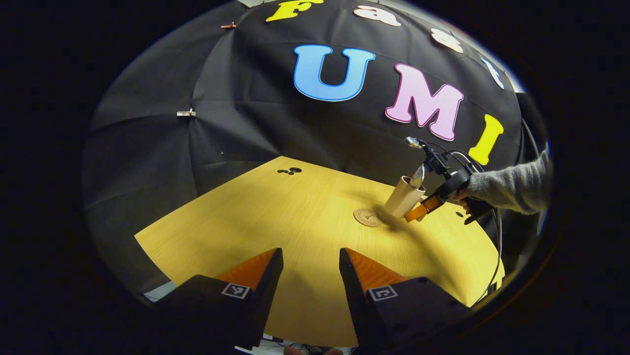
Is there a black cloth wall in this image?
Yes
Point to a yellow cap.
I can't find the yellow cap in this picture.
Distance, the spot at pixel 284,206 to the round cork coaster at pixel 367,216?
23.4 cm
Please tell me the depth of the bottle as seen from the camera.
I don't see any bottle in this image.
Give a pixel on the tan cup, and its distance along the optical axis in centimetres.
401,197, 35.9 cm
